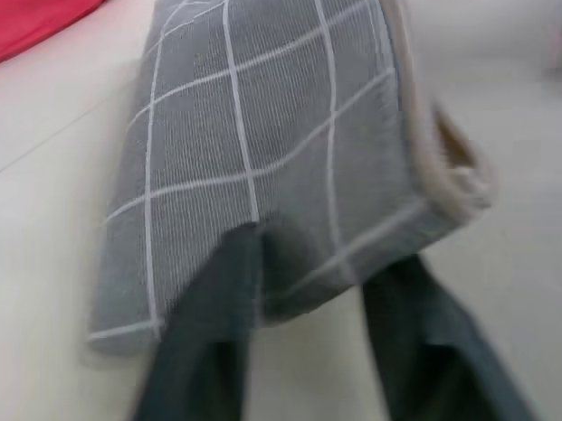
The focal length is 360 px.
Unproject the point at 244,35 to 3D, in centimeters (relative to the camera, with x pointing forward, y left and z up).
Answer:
(12.6, 1.3, 6.2)

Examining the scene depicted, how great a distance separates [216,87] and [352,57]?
61 millimetres

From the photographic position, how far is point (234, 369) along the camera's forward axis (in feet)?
0.204

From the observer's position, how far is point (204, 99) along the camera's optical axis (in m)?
0.128

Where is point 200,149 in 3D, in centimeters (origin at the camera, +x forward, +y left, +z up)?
(12.0, 2.7, 2.0)

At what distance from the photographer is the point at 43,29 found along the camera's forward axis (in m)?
0.354

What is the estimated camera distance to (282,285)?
83 mm

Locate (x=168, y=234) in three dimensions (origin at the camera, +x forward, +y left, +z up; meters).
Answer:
(0.111, 0.035, -0.007)

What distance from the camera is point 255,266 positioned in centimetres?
6.8

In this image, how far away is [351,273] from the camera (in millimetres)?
68

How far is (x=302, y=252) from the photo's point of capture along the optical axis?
7.8 cm

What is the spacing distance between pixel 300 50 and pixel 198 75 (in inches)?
1.80

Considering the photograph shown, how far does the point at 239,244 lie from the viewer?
72 millimetres

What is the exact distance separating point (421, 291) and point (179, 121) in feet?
0.330

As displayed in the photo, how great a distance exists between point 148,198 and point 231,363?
0.074 metres

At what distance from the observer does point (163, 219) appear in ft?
0.372

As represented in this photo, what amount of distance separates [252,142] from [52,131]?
21.2 centimetres

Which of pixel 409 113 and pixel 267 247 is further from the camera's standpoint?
pixel 267 247

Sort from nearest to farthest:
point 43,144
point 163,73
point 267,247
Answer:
point 267,247, point 163,73, point 43,144

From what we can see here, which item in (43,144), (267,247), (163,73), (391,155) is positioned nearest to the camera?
(391,155)

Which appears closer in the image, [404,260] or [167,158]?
[404,260]

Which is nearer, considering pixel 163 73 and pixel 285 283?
pixel 285 283
